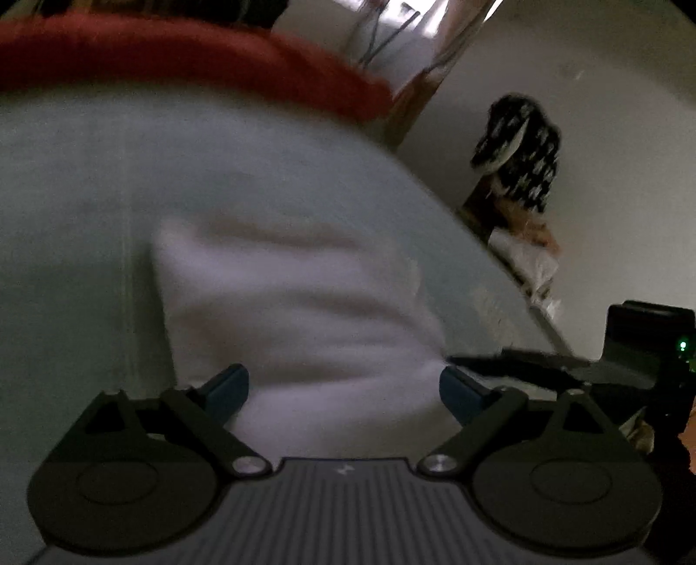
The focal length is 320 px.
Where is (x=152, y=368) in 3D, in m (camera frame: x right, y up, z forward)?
(-0.112, -0.044, 0.159)

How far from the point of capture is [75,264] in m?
0.170

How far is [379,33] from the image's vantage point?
160.2cm

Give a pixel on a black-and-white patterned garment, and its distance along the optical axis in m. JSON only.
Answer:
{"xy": [518, 148], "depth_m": 0.929}

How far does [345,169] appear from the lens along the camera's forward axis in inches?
20.81

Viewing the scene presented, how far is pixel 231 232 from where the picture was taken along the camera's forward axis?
25.3cm

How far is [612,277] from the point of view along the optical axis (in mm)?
1024

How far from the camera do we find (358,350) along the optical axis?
21.9 cm

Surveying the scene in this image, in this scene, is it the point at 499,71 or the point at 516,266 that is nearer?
the point at 516,266

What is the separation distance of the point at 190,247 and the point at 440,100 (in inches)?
65.11

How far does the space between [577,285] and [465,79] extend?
112.4 centimetres

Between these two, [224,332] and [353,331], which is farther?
[353,331]

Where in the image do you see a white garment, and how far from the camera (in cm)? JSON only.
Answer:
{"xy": [296, 304], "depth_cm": 22.0}

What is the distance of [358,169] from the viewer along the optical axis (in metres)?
0.562

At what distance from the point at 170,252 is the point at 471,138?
5.009ft

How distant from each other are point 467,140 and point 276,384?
1.556m

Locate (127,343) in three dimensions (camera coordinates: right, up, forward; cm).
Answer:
(-13.1, -3.0, 16.0)

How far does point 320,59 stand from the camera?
2.122 feet

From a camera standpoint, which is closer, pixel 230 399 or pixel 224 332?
pixel 230 399
